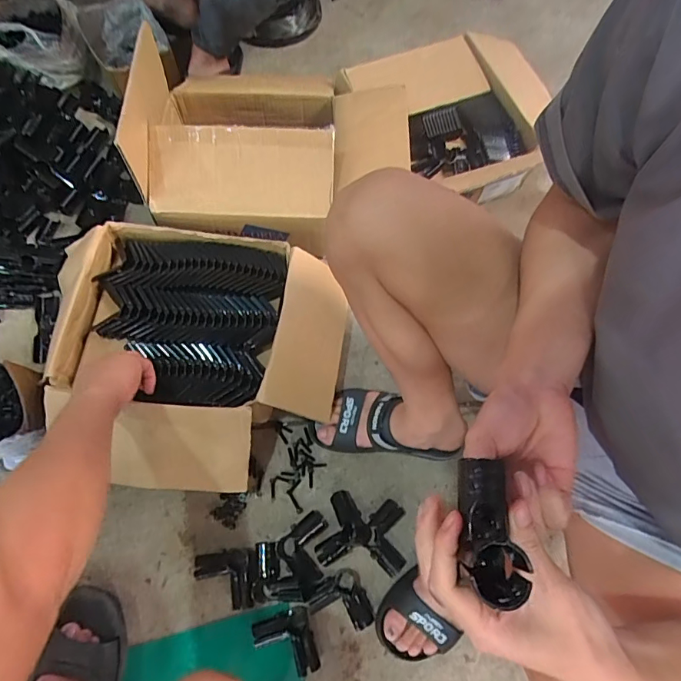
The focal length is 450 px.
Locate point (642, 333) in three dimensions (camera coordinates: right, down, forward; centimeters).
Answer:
(22.7, -0.5, 34.1)

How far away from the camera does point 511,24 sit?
121.2 centimetres

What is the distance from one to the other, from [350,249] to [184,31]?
954mm

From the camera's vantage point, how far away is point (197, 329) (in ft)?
2.32

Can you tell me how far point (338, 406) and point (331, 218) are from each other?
37.0 centimetres

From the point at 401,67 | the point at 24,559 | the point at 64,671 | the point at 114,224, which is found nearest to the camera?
the point at 24,559

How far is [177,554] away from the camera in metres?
0.70

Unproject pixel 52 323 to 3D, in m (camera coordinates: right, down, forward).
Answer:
(-0.521, -0.031, 0.822)

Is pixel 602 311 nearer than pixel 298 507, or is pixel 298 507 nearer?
pixel 602 311

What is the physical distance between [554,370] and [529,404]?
0.155ft

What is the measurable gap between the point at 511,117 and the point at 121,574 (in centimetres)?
106.6

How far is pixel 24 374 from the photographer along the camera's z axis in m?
0.72

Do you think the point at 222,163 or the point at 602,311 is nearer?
the point at 602,311

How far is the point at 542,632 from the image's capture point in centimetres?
28.0

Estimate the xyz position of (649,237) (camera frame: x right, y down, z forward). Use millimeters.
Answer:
(200, -66, 294)

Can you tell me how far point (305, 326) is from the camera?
0.72 m

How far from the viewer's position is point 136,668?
63.5 centimetres

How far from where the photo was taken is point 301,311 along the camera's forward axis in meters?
0.72

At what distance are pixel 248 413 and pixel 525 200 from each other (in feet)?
2.40

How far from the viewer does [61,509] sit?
1.272 ft

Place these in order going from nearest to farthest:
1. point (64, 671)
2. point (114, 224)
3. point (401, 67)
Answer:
point (64, 671) < point (114, 224) < point (401, 67)

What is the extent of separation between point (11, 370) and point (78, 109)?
578mm

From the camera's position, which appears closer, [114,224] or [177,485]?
[177,485]
